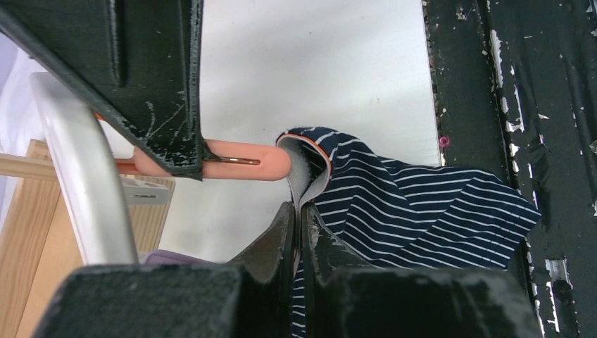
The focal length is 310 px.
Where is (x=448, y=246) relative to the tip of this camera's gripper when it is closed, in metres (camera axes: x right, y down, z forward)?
(0.106, 0.036, 0.067)

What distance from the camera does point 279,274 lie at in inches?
2.65

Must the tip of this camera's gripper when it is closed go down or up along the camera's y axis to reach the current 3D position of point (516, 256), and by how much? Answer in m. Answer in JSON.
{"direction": "down", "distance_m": 0.041}

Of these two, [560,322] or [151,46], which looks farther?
[560,322]

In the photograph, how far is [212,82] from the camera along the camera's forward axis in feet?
1.165

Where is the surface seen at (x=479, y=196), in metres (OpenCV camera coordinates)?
(0.123, 0.018, 0.211)

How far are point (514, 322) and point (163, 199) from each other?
1.153 ft

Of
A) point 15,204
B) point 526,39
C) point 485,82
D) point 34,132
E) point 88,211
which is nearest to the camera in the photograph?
point 88,211

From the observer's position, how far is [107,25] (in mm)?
89

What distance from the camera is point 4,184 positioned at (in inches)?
21.06

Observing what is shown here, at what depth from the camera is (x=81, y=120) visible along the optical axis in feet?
0.317

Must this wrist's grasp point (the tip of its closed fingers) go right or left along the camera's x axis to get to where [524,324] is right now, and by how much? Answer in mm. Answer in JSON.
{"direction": "right", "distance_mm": 25}

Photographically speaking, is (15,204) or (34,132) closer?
(15,204)

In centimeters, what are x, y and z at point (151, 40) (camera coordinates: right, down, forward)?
(-4.8, -4.1, 9.6)

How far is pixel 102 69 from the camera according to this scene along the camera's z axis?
3.57 inches

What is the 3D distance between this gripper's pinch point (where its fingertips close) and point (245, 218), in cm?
16.8

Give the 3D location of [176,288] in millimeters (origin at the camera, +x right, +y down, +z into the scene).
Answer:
(-14, 13, 33)

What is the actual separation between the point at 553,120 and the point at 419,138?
0.289 ft

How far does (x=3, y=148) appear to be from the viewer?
522mm

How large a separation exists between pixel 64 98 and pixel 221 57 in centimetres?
28.1

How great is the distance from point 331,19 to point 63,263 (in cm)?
47.0

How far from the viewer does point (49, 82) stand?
0.099m

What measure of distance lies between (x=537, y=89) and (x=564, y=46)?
3.3cm

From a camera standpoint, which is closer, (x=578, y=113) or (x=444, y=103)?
(x=578, y=113)

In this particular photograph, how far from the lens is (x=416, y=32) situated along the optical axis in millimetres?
262

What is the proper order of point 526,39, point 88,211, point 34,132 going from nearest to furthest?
point 88,211 → point 526,39 → point 34,132

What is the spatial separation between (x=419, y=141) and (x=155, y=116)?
203 mm
